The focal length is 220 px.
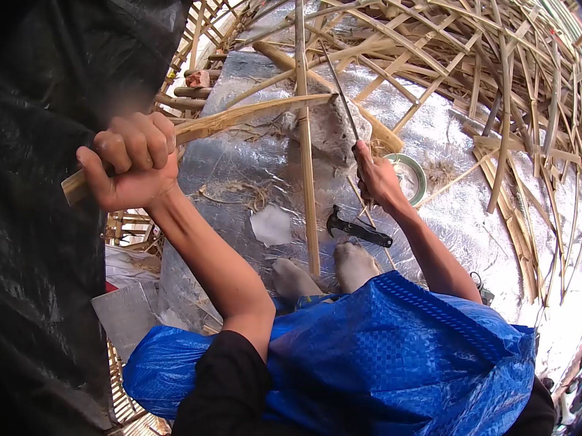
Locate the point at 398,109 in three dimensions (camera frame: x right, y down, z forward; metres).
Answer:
(0.275, -0.281, 0.480)

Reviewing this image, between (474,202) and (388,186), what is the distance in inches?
12.41

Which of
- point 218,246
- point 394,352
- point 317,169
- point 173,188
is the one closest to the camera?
point 394,352

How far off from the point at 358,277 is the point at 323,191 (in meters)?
0.216

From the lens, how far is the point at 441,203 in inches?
17.82

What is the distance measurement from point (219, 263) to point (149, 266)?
125.0cm

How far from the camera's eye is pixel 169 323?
65.1 cm

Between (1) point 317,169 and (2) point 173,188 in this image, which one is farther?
(1) point 317,169

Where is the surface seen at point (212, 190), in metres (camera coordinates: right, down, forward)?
(-0.224, -0.078, 0.606)

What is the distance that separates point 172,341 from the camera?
276 millimetres

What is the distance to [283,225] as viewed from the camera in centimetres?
55.1

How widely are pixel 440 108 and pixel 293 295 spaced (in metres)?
0.628

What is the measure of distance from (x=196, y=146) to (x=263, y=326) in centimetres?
56.0

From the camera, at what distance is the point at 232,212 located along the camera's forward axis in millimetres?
582

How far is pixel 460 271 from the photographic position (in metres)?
0.270

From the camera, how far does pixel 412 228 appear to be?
12.64 inches

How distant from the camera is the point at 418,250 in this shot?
0.321 m

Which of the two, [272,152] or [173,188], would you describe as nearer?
[173,188]

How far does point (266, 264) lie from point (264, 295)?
0.229m

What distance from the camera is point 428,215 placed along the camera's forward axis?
46.0 cm

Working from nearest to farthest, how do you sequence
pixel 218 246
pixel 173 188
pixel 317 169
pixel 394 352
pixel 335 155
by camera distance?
pixel 394 352 < pixel 173 188 < pixel 218 246 < pixel 335 155 < pixel 317 169

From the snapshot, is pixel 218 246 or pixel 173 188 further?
pixel 218 246

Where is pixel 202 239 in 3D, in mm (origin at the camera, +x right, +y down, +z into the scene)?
(-109, 27, 259)
